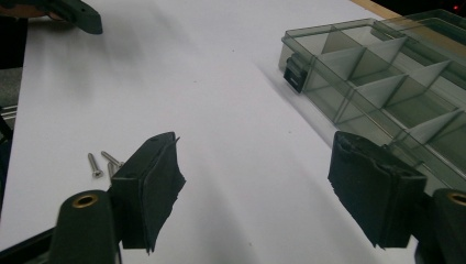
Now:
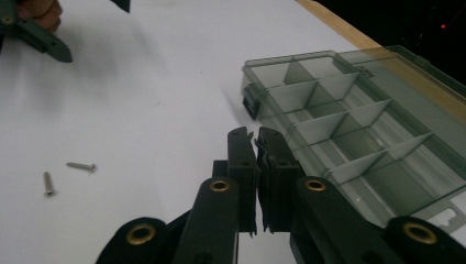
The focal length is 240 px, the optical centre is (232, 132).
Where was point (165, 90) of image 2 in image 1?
[198, 69]
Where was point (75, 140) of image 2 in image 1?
[113, 121]
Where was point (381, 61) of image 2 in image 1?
[420, 29]
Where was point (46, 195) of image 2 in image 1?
[94, 176]
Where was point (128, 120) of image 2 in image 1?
[165, 99]
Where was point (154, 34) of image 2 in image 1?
[176, 16]
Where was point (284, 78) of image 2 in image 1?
[322, 50]
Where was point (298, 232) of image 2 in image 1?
on the gripper
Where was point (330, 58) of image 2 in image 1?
[369, 27]
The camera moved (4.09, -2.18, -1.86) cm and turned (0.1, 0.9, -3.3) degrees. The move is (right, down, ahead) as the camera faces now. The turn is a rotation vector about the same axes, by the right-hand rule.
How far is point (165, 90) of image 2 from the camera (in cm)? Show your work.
Match in image 1: (198, 69)
Lens distortion: small
Corrected for the turn = (198, 69) rotated by (-0.1, -0.9, 3.3) degrees = (198, 67)
Disparity in x = 198 − 165 = 33 px
Pixels from centre = 198 − 232 = -34 px
Depth = (focal length × move right − pixels from centre × move ahead) / disparity = (240 × 4.09 − (-34) × (-1.86)) / 33 = (981.6 − 63.24) / 33 = 918.36 / 33 = 27.8 cm
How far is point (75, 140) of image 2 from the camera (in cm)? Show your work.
Match in image 1: (113, 121)
Lens distortion: small
Corrected for the turn = (113, 121) rotated by (-0.1, -0.9, 3.3) degrees = (109, 114)
Disparity in x = 109 − 75 = 34 px
Pixels from centre = 109 − 232 = -123 px
Depth = (focal length × move right − pixels from centre × move ahead) / disparity = (240 × 4.09 − (-123) × (-1.86)) / 34 = (981.6 − 228.78) / 34 = 752.82 / 34 = 22.1 cm
